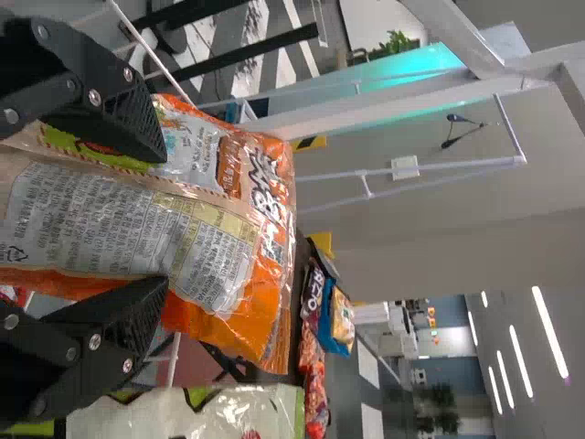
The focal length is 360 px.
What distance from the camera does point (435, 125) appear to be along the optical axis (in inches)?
65.55

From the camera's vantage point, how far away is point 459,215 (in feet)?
4.766

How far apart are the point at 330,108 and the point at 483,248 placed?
1.534 meters

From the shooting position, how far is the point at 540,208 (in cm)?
134.9

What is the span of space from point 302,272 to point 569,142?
1182 mm

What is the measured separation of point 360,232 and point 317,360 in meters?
0.616

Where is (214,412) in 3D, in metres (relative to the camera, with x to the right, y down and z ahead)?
(-0.040, 0.095, 0.173)

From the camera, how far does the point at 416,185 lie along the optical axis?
56.68 inches

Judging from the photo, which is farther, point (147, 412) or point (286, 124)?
point (286, 124)

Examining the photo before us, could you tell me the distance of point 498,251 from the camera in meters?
1.566

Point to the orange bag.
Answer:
[234,265]

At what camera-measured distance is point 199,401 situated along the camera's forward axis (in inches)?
6.96

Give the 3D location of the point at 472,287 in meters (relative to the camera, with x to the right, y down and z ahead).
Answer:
(0.931, 0.374, 1.903)

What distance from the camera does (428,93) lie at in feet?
0.768

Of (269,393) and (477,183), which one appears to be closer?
(269,393)

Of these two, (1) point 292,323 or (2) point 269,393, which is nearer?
(2) point 269,393

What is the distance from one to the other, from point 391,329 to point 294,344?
5.669 metres

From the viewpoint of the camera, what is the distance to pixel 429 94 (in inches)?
9.24
